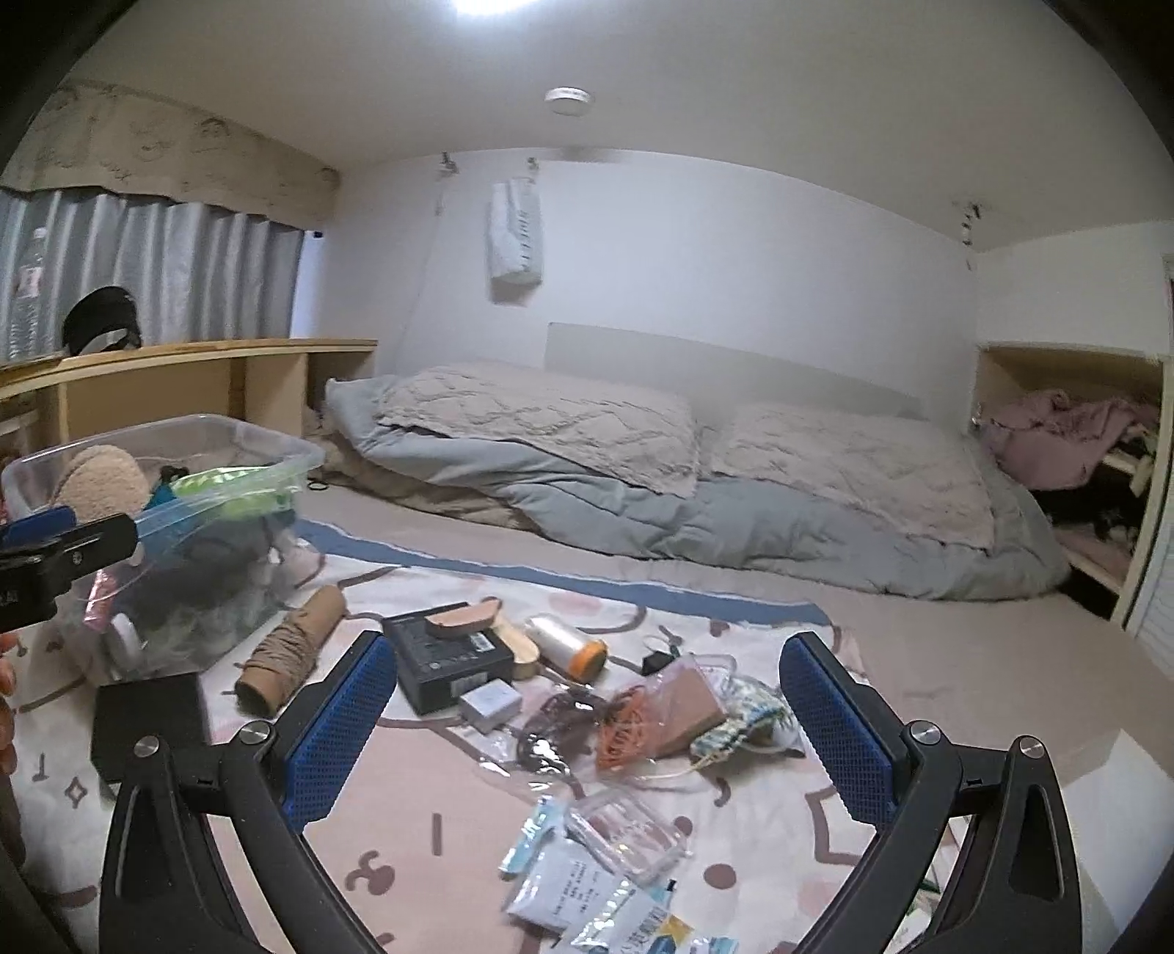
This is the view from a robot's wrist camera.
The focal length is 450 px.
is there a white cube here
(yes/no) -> yes
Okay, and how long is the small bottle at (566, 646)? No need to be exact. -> 92 mm
